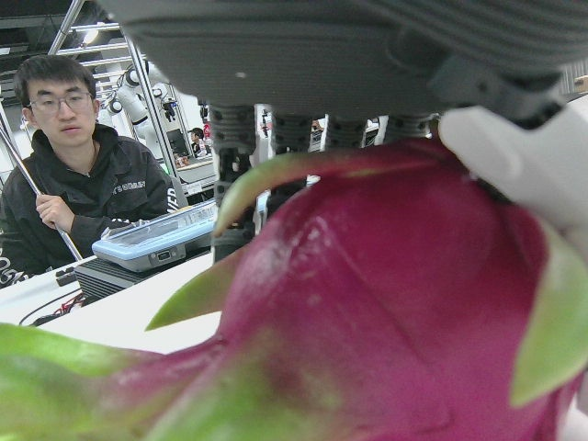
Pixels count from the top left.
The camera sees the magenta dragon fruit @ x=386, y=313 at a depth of 0.08 metres.
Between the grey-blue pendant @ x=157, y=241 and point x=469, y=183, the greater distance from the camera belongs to the grey-blue pendant @ x=157, y=241.
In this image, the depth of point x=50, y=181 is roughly 1.10 metres.
